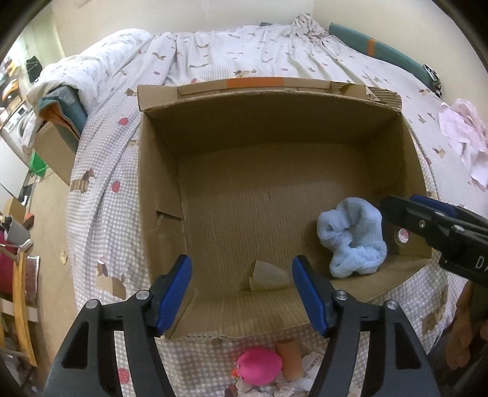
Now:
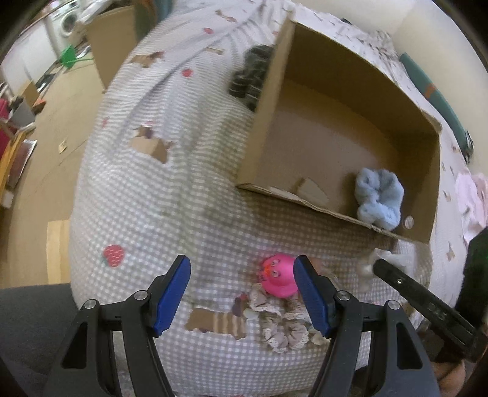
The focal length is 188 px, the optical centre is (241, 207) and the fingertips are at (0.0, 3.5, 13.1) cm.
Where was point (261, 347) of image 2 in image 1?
out of view
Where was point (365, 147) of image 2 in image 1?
[318, 178]
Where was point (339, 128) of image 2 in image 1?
[275, 178]
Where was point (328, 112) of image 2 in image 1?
[255, 167]
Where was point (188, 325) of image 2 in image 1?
out of view
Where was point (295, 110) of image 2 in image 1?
[214, 190]
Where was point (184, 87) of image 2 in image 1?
[116, 206]
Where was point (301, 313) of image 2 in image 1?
[286, 392]
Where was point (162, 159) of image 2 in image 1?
[122, 296]
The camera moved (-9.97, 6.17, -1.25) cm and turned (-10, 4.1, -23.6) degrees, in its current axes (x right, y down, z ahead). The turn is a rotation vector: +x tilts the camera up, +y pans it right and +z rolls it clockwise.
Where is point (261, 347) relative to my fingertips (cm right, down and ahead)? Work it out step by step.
In image 1: out of view, so can't triangulate
Depth by eye: about 15.2 cm
Right of the camera: about 2.0 cm
Down from the camera: about 14.2 cm
Offset = (right, down, depth) - fingertips = (2.0, 14.2, 15.2) - (0.0, 3.5, 13.1) = (2.0, 10.7, 2.1) cm
Would closing now pinch that exact spot? no
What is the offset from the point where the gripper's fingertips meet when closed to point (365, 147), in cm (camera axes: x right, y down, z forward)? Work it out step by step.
In image 1: (318, 178)
Lens distortion: too large to triangulate
Depth by eye: about 24.4 cm
Right of the camera: about 19.8 cm
Down from the camera: about -9.8 cm
Offset = (right, down, depth) - fingertips = (19.8, -9.8, 24.4) - (0.0, 3.5, 13.1) = (19.8, -13.3, 11.3) cm
Would closing now pinch that exact spot? no
